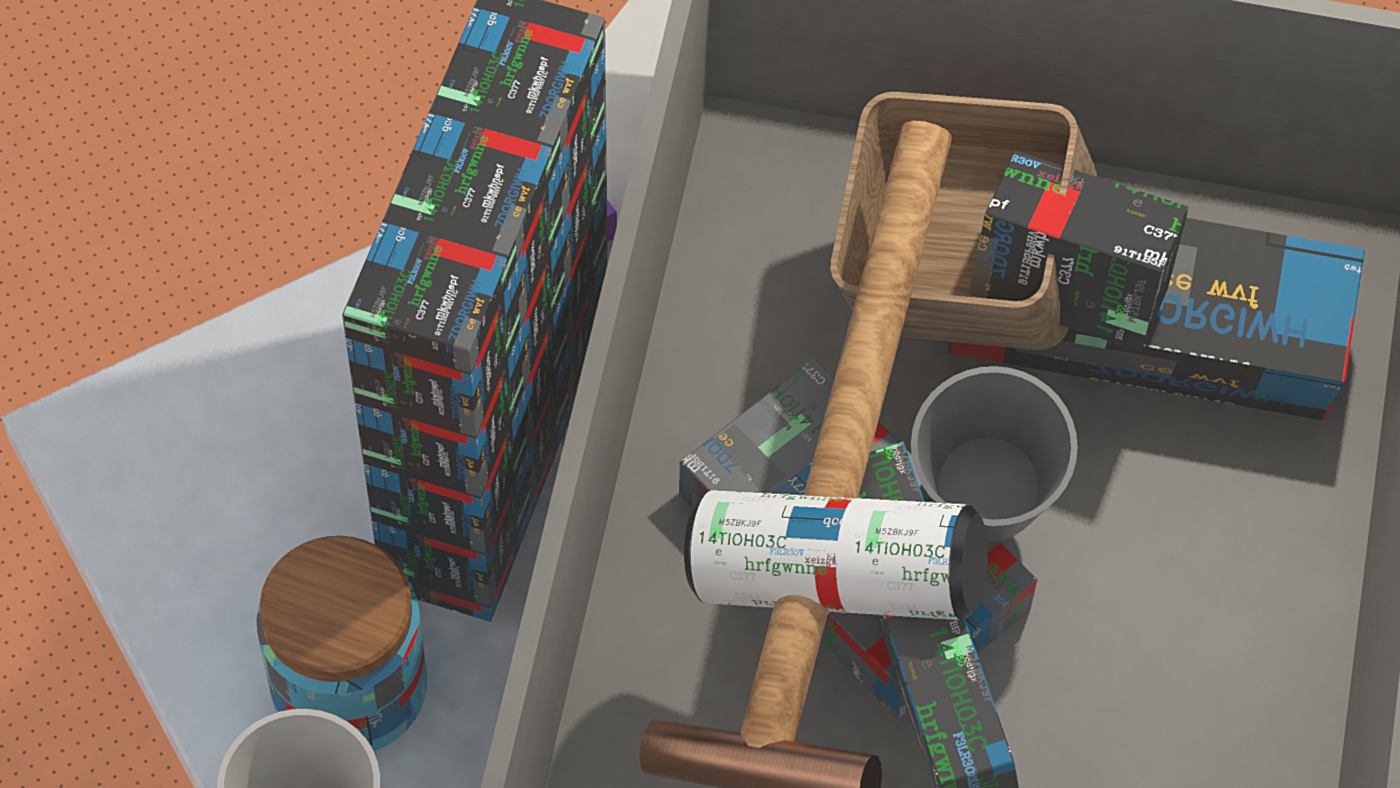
Does the hammer at pixel [829, 477] fall at a range of less than 0.9 metres from the camera?
No

Compute the norm of the vector from the spot at pixel [730, 231] to the jar at pixel [344, 636]. Give it in metres.
About 0.35 metres.

Camera distance of the box at pixel [483, 299] (metres)?
It's roughly 1.56 metres from the lens.

What's the distance from my viewpoint to the jar at pixel [344, 636] (metres)?
It's about 1.68 metres away.

